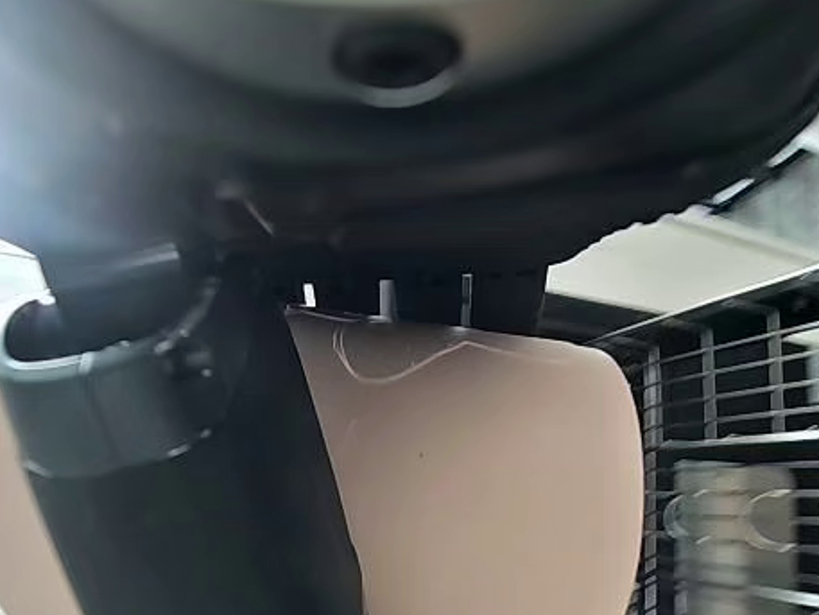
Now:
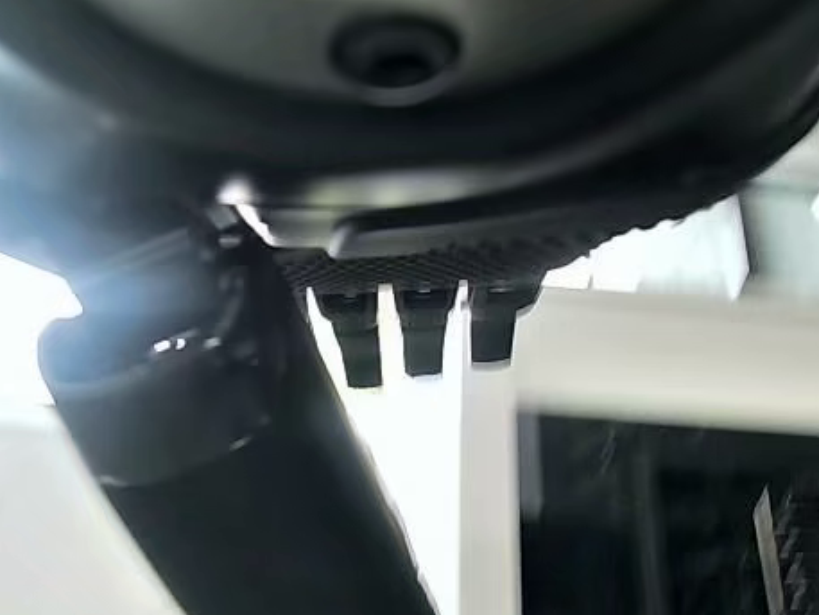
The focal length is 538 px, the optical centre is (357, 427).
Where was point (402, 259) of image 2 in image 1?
on the gripper
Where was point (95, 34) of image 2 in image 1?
on the gripper
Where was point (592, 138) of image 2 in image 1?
on the gripper
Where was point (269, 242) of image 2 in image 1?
on the gripper
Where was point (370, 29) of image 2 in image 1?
on the gripper
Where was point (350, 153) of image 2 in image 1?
on the gripper
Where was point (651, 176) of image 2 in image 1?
on the gripper
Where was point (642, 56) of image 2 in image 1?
on the gripper
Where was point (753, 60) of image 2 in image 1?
on the gripper
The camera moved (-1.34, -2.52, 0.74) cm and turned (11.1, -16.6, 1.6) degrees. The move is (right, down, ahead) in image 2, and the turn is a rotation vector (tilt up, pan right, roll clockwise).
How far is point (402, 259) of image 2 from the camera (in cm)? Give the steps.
Same point in image 1: it moves with the camera, so can't triangulate
Estimated depth ≈ 7.6 cm
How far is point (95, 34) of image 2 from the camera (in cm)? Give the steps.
Same point in image 1: it moves with the camera, so can't triangulate
Estimated depth ≈ 4.0 cm
